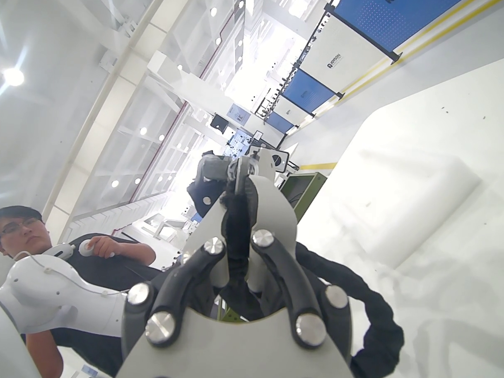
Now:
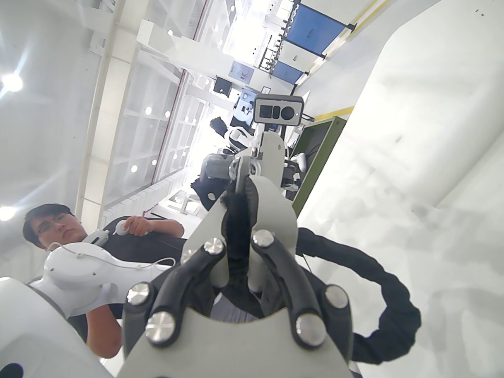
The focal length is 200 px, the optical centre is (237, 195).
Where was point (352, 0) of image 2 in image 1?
[343, 73]
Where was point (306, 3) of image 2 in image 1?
[304, 68]
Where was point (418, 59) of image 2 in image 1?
[390, 139]
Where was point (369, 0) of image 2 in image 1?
[357, 75]
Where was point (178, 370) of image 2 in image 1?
on the gripper
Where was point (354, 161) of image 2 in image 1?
[330, 216]
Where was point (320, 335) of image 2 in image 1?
on the gripper
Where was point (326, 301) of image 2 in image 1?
on the gripper
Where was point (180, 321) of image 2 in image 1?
on the gripper
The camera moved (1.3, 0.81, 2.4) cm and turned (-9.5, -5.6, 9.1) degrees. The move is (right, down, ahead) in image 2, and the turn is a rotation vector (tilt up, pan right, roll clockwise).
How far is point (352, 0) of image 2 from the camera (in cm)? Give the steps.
Same point in image 1: (343, 73)
Lens distortion: too large to triangulate
Depth by eye: about 259.0 cm
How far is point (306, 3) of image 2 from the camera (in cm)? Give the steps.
Same point in image 1: (304, 68)
Lens distortion: too large to triangulate
Depth by eye: about 293.9 cm
